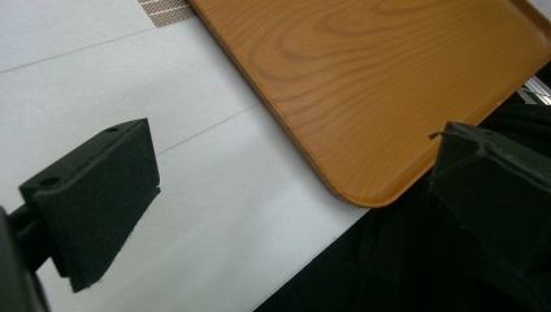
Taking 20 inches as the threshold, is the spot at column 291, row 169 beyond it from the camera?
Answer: Nope.
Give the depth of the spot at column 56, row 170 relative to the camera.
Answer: Depth: 6.1 centimetres.
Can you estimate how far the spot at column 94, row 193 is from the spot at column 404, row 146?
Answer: I'd say 21.4 centimetres.
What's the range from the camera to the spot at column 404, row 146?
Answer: That's 22.2 centimetres.
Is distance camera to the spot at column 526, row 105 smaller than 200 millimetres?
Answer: Nope.
